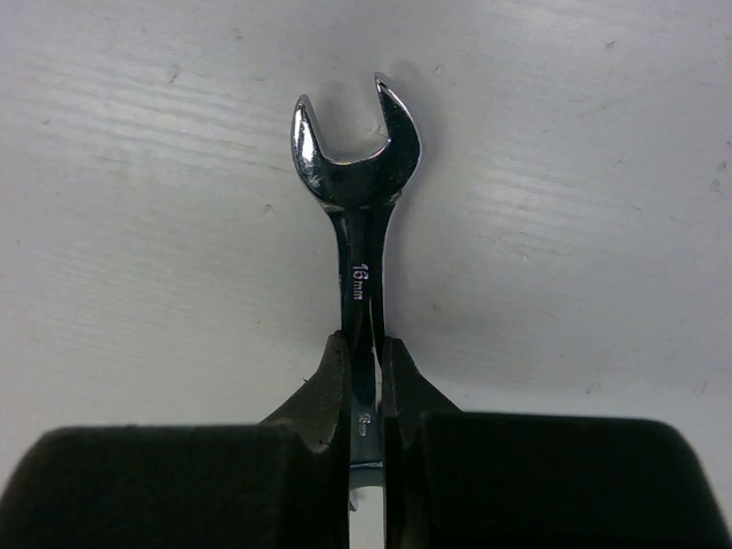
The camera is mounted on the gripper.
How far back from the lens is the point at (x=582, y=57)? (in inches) The camera is separated from the point at (x=582, y=57) by 4.1 in.
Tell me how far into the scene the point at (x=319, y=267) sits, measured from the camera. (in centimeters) Measured from the camera, the point at (x=319, y=267) is 14.1 cm away.
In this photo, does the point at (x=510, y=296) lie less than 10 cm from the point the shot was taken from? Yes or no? no
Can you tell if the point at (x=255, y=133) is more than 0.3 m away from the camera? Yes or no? no
